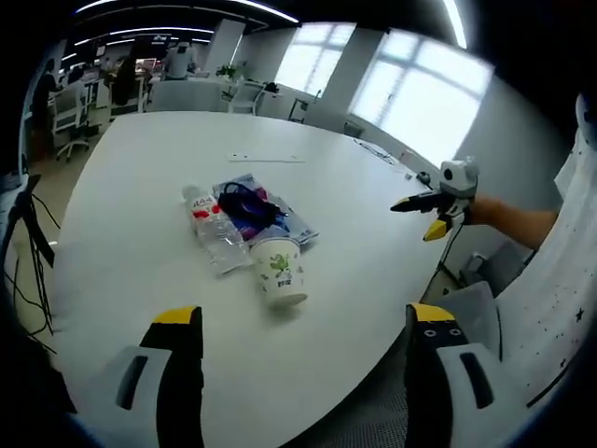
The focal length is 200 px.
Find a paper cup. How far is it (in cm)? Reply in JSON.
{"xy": [280, 271], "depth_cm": 23.6}
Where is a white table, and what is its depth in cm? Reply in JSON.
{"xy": [140, 280], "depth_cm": 18.8}
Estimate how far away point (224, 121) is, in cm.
77.3
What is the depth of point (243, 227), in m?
0.289
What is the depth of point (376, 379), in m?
0.217
